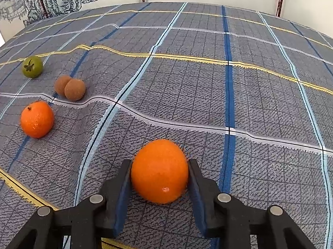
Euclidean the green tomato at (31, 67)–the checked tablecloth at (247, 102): 30 centimetres
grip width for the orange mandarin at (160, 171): 3 centimetres
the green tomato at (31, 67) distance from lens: 22 centimetres
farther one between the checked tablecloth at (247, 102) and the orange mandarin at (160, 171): the checked tablecloth
